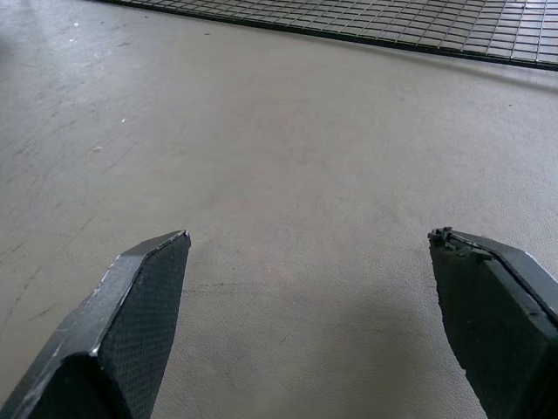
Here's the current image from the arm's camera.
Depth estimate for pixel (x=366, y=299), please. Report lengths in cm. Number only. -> 10.0
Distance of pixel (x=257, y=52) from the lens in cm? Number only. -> 21.8
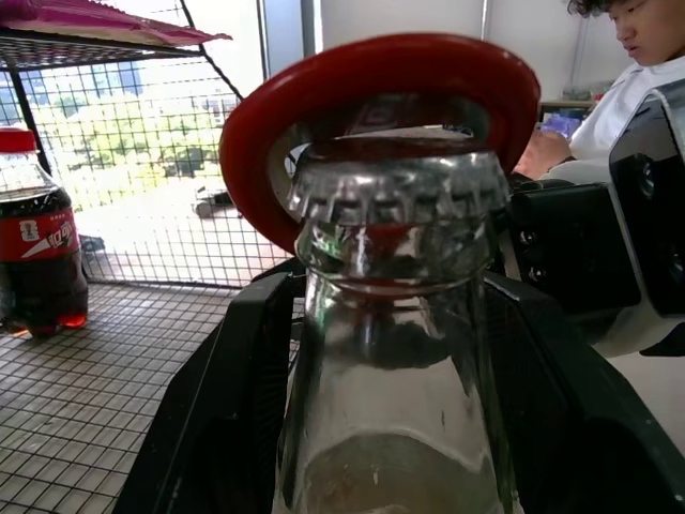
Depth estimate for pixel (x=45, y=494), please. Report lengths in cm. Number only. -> 19.9
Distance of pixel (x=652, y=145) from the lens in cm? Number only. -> 10.8
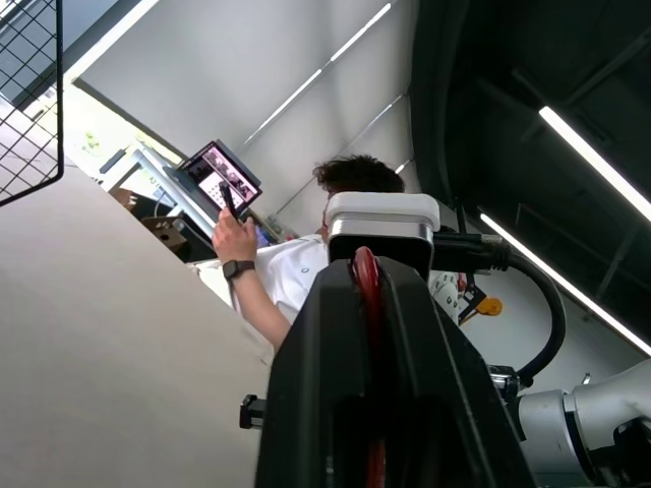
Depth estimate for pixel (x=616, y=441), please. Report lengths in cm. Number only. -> 25.2
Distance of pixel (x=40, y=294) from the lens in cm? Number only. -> 27.9
